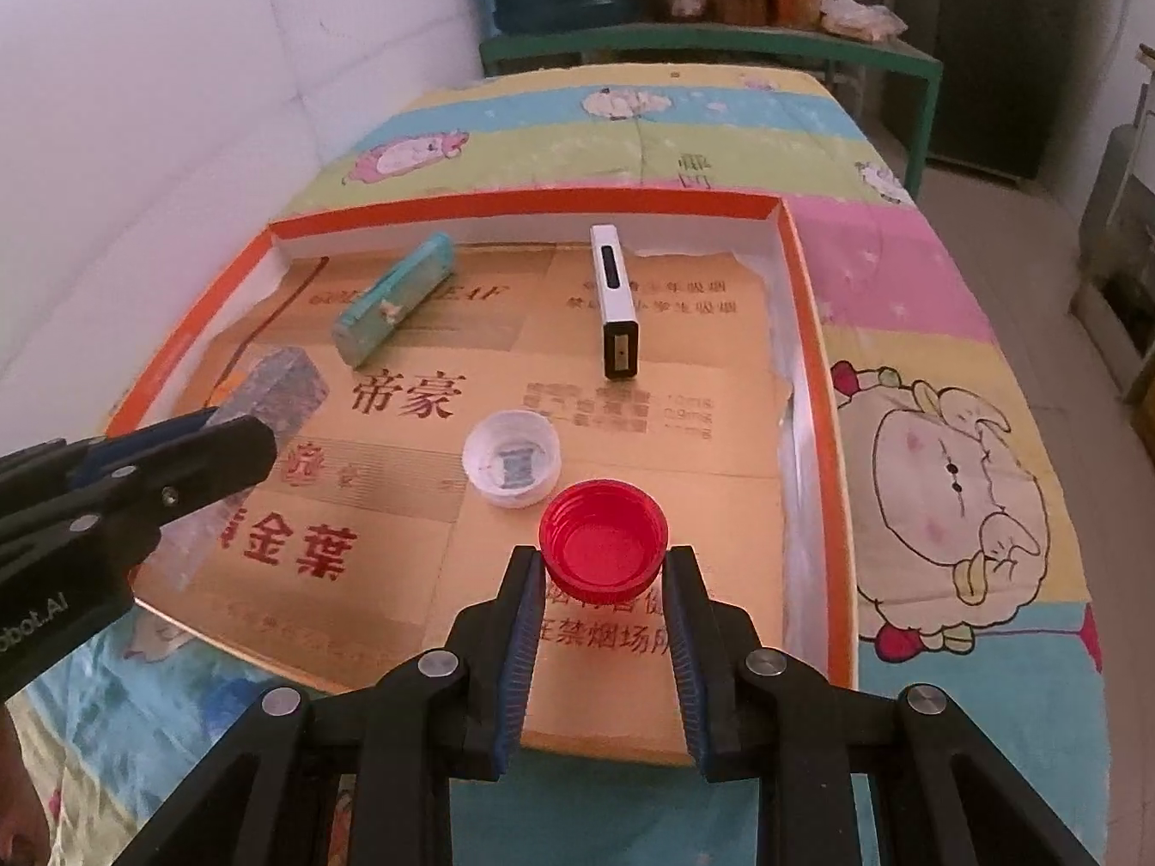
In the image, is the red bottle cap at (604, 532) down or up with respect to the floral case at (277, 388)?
down
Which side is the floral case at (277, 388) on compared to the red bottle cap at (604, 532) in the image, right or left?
left
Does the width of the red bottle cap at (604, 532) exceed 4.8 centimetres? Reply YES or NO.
NO
